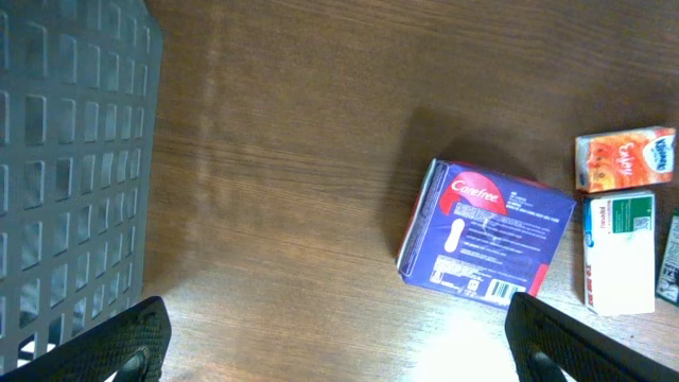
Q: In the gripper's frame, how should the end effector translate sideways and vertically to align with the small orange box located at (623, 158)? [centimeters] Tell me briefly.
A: It's 26.4 cm to the right and 4.0 cm down.
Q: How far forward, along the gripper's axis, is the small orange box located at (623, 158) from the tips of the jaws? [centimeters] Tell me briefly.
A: Around 22.9 cm to go.
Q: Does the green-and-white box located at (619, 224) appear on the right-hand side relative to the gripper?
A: yes
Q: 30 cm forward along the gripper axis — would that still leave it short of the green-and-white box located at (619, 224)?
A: no
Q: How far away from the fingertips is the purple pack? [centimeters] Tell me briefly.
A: 24.2 cm from the fingertips.
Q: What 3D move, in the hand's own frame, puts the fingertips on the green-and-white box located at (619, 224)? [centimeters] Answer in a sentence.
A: The gripper should go 26.9 cm to the right, 10.1 cm down and 21.2 cm forward.
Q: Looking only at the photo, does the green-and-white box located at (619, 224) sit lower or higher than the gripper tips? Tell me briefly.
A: In the photo, the green-and-white box located at (619, 224) appears higher than the gripper tips.
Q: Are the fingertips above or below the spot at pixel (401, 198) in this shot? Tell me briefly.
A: In the shot, the fingertips are below the spot at pixel (401, 198).
